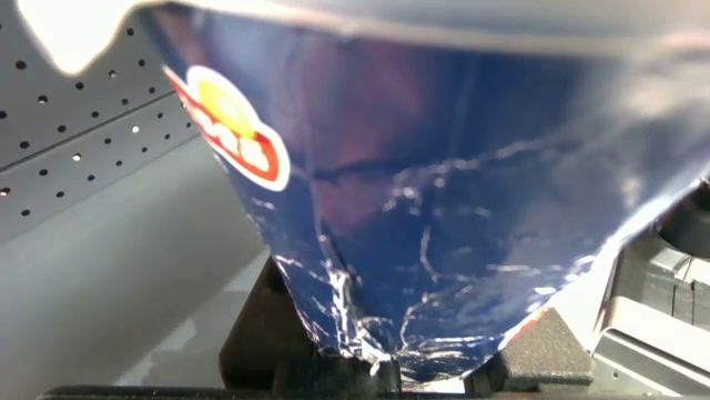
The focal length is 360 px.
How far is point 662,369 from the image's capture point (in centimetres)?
38.1

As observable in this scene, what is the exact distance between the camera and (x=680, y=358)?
0.379 metres

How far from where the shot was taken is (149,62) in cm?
29.7

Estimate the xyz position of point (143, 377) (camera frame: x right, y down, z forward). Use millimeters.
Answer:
(-127, 104, 217)

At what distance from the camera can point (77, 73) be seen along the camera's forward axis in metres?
0.259

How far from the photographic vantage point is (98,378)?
21.3cm

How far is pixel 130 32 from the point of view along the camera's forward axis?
0.912 ft

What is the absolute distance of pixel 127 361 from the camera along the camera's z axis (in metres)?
0.222

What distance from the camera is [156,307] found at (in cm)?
24.6

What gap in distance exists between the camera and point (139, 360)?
0.732ft
